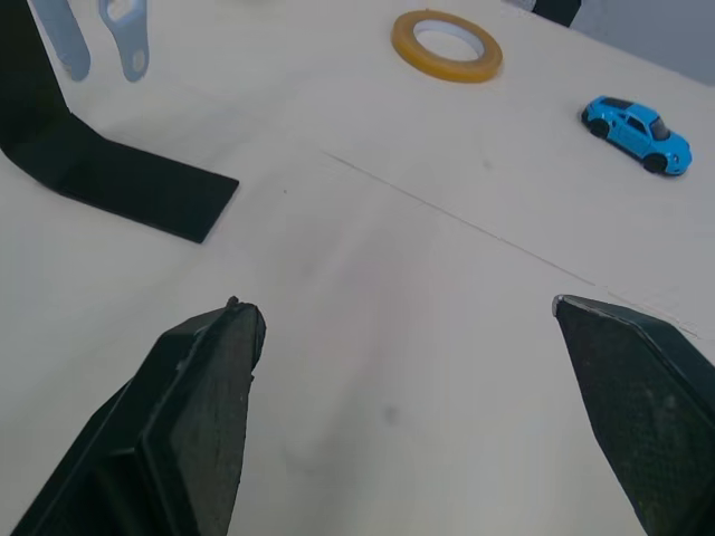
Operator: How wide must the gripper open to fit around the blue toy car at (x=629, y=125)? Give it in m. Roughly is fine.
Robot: 0.04
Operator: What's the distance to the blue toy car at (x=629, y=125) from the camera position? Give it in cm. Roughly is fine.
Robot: 39
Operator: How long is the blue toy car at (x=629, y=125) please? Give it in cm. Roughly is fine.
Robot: 10
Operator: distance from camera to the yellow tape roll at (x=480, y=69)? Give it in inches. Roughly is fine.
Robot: 17
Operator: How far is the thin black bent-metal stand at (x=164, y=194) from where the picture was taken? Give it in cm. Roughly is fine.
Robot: 27
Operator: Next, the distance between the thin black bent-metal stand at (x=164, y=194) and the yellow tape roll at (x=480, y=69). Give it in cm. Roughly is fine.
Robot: 32
